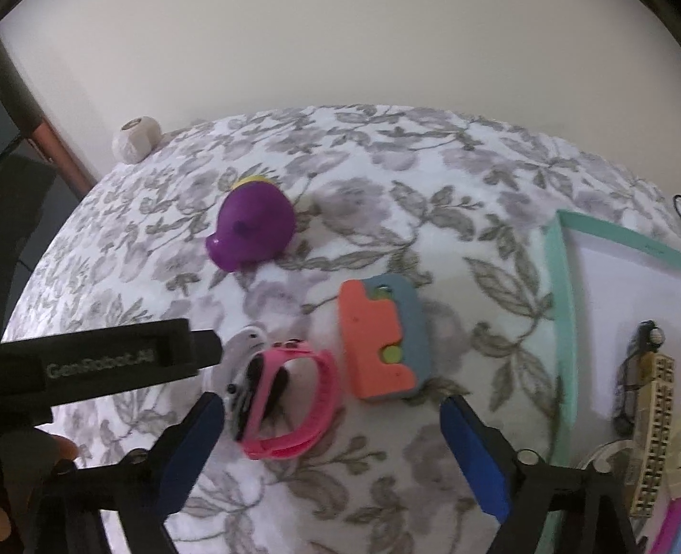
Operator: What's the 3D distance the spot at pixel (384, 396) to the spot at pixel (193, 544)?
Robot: about 15.6 cm
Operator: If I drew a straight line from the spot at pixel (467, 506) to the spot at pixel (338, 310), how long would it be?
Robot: about 13.8 cm
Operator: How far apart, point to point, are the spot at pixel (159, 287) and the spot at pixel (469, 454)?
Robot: about 26.7 cm
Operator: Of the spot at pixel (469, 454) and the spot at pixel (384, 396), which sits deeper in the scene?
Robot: the spot at pixel (384, 396)
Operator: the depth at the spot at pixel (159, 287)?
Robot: about 23.4 cm
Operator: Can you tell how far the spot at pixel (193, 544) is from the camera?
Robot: about 10.6 cm
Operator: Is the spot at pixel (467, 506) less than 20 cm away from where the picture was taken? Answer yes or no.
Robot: yes
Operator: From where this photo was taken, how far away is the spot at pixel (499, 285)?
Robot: about 16.9 cm
